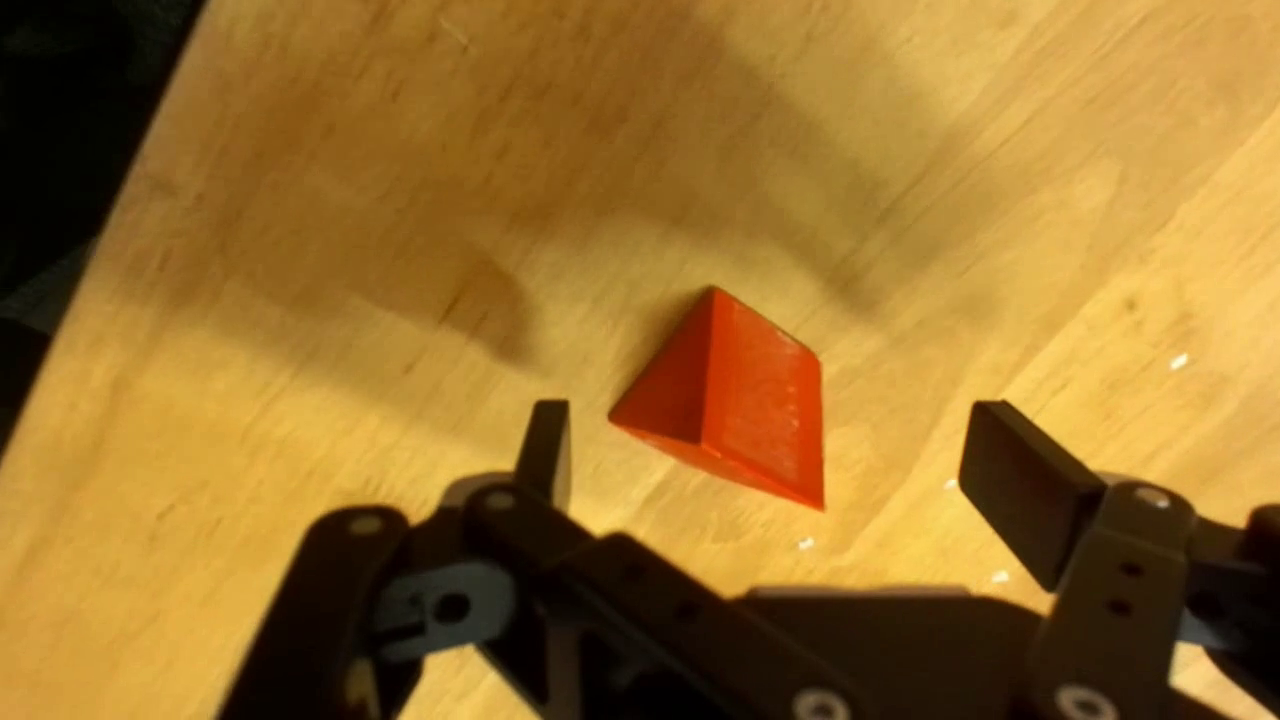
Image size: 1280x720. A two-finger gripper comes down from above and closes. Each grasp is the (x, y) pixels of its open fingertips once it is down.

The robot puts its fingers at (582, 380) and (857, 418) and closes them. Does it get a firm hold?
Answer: Yes

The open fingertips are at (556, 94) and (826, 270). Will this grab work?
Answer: No

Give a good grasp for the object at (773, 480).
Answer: [[684, 476], [799, 294]]

